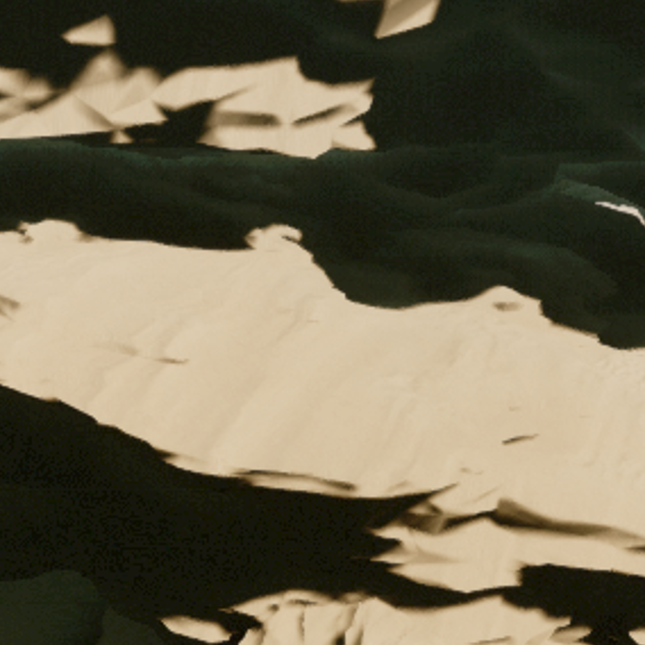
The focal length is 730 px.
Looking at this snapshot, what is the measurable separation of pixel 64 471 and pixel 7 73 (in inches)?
240

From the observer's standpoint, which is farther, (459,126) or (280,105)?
(459,126)

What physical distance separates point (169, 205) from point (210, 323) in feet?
9.56

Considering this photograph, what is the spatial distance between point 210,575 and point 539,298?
29.2 feet

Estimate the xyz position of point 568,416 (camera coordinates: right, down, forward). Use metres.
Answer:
(4.35, 1.66, 12.14)

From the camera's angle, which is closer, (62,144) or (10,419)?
(10,419)

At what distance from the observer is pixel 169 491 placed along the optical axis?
12508 mm

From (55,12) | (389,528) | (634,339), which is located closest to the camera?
(389,528)

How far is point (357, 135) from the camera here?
13364 millimetres

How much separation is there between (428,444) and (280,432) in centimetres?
217

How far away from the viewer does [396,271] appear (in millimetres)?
15700

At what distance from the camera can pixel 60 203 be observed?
48.7ft

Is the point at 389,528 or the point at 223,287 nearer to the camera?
the point at 389,528

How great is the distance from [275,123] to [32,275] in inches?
176

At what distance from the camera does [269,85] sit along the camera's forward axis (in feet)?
40.7

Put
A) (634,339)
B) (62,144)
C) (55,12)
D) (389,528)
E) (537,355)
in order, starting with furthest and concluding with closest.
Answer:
(634,339)
(62,144)
(537,355)
(55,12)
(389,528)

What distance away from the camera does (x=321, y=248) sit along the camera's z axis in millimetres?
15721

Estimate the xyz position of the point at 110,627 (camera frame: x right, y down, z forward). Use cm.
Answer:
(-526, 782, 1869)

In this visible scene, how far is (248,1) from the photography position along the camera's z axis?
12.6 m

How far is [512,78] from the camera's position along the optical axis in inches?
572

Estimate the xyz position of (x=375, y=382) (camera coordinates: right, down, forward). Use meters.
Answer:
(0.91, 1.00, 11.57)

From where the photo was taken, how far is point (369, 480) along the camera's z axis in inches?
403

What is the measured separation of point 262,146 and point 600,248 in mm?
10587
